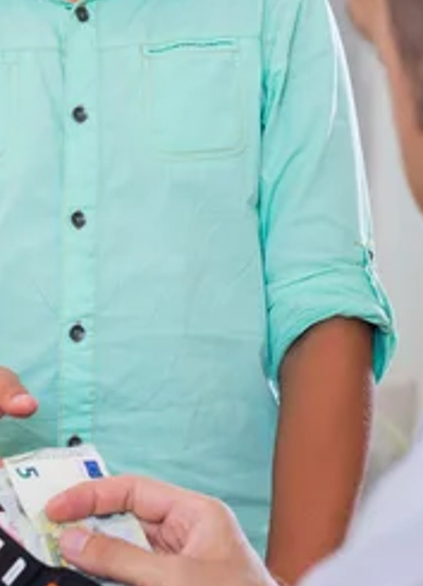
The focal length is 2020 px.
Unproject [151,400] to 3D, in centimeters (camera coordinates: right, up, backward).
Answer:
(-5, -9, -166)

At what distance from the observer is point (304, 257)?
1.66 meters

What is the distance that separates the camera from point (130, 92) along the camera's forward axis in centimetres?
168

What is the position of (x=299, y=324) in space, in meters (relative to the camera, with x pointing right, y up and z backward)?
(0.07, -0.03, -1.65)

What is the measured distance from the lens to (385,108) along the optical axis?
16.2 ft

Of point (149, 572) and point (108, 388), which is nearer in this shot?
point (149, 572)

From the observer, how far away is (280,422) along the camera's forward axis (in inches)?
65.0

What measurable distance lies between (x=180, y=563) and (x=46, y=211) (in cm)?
48

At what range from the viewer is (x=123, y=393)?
1.66m

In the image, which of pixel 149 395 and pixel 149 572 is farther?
pixel 149 395

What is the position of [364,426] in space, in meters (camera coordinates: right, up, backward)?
(0.12, -0.11, -1.65)

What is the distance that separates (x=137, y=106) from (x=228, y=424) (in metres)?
0.27

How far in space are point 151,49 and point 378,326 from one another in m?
0.30

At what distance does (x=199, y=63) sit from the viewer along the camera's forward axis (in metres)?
1.68

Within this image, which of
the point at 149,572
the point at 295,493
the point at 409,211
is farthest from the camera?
the point at 409,211

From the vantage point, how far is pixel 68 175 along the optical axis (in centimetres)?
167

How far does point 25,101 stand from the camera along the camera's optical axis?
5.50ft

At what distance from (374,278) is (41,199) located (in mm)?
281

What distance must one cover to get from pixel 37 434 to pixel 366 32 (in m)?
0.82

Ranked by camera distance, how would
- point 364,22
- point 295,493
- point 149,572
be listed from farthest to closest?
1. point 295,493
2. point 149,572
3. point 364,22

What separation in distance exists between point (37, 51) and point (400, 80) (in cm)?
85

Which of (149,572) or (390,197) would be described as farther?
(390,197)

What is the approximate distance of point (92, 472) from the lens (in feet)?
4.30
